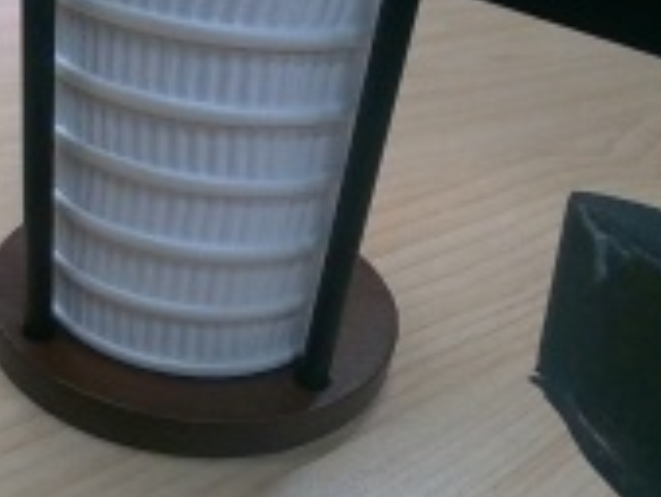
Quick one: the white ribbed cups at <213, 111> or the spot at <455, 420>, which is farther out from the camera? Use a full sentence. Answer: Between the spot at <455, 420> and the white ribbed cups at <213, 111>, the object deeper in the scene is the spot at <455, 420>.
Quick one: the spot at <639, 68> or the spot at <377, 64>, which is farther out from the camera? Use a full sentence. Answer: Between the spot at <377, 64> and the spot at <639, 68>, the object deeper in the scene is the spot at <639, 68>.
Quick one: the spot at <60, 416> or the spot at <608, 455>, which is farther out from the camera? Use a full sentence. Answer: Between the spot at <608, 455> and the spot at <60, 416>, the object deeper in the scene is the spot at <60, 416>.
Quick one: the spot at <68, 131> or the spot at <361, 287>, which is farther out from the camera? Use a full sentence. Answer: Between the spot at <361, 287> and the spot at <68, 131>, the object deeper in the scene is the spot at <361, 287>.
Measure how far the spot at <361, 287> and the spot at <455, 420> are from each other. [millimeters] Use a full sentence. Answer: The estimated distance from the spot at <455, 420> to the spot at <361, 287> is 44 mm.
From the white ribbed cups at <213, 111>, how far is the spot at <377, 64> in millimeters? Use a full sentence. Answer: The distance separating the white ribbed cups at <213, 111> and the spot at <377, 64> is roughly 31 mm.
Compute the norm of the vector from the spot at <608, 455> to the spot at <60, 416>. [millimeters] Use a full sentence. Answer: The spot at <608, 455> and the spot at <60, 416> are 122 mm apart.
